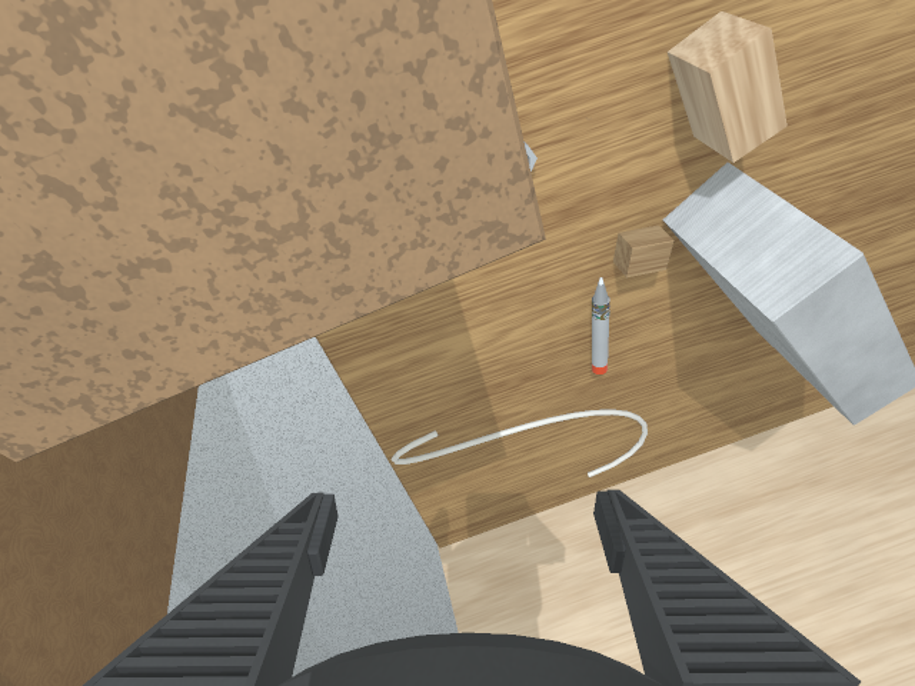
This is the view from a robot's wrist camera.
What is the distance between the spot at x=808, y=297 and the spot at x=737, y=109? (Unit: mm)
110
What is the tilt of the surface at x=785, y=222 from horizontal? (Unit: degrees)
90
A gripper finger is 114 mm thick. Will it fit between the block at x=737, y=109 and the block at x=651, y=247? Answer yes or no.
No.
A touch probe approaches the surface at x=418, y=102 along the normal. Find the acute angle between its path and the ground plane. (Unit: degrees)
90
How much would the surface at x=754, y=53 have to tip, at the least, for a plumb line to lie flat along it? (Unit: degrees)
89
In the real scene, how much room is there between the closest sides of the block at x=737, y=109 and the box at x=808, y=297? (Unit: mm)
35
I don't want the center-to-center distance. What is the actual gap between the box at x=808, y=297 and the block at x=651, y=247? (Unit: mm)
4
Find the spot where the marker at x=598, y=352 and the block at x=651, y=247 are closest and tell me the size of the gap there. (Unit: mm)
13
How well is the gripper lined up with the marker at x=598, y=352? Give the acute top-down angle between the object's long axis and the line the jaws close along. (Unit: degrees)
81
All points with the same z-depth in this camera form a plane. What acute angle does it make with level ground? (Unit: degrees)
45
